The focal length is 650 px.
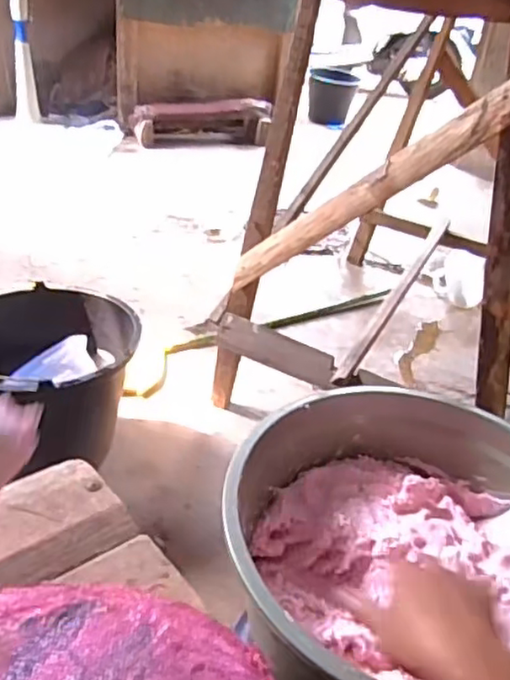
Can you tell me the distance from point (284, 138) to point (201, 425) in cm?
58.9

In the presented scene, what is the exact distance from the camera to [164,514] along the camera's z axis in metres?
1.086

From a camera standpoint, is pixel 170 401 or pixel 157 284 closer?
pixel 170 401

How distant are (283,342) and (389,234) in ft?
3.155

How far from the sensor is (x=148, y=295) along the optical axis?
1691 mm

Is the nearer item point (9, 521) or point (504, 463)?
point (9, 521)

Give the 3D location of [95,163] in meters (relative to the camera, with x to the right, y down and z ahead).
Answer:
(-0.637, -0.705, 2.567)

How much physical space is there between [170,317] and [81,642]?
3.735 ft

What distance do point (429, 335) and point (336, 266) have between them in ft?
1.355

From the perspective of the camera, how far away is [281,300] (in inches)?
67.87

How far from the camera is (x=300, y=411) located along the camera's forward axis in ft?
2.548

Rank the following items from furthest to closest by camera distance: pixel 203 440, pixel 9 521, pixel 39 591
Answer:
pixel 203 440 > pixel 9 521 > pixel 39 591

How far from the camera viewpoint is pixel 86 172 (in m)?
2.483

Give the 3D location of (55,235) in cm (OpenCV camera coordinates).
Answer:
(-60.9, -32.2, 198.5)

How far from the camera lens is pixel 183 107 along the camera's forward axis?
8.786 ft

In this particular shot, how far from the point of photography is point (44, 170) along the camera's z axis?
2468 millimetres

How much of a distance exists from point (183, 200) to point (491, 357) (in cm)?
153.5

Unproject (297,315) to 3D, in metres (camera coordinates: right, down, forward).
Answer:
(0.107, -0.063, 1.614)

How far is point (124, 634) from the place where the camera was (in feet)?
1.743

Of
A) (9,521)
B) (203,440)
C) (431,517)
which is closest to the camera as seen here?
(9,521)

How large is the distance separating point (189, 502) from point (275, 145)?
0.615 metres

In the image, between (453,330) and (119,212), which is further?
(119,212)

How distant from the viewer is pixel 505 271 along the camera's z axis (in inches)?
35.42
